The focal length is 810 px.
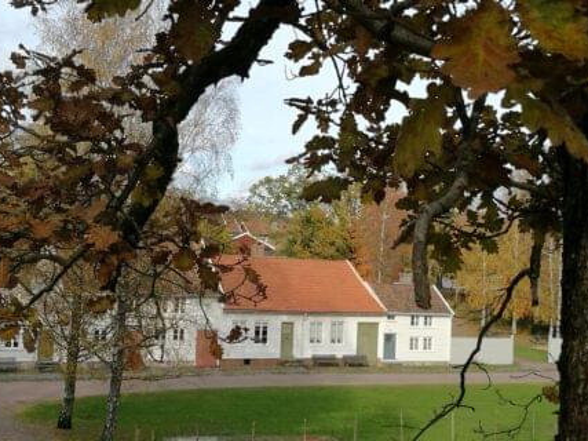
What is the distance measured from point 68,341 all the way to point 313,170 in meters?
9.47

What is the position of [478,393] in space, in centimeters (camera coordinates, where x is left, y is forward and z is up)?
(-683, 3041, -641)

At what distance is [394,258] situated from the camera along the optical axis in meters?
50.5

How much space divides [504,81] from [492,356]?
43.3m

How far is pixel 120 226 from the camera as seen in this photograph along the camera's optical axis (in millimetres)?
3737

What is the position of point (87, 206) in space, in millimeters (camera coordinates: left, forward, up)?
(866, 3372, 61)

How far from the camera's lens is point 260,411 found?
80.0 feet

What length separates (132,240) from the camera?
389 cm

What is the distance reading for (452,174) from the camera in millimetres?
3480

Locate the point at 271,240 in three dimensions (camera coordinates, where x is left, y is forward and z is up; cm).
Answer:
(148, 5401, -133)

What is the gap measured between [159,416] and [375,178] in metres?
19.9

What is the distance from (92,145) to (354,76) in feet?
4.14

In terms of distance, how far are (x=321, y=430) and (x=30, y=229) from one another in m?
19.8

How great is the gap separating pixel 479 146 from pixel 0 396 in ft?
83.4

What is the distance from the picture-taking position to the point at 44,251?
3.87 meters

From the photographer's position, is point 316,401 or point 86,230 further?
point 316,401

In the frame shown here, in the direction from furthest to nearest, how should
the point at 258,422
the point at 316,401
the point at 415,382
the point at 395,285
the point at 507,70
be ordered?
the point at 395,285 → the point at 415,382 → the point at 316,401 → the point at 258,422 → the point at 507,70

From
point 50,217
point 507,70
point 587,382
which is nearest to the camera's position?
point 507,70

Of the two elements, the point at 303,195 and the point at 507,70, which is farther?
the point at 303,195

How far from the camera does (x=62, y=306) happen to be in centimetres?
1546

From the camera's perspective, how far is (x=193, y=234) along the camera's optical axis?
3819 mm

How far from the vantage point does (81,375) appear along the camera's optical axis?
20.3 m

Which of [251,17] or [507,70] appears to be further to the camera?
[251,17]
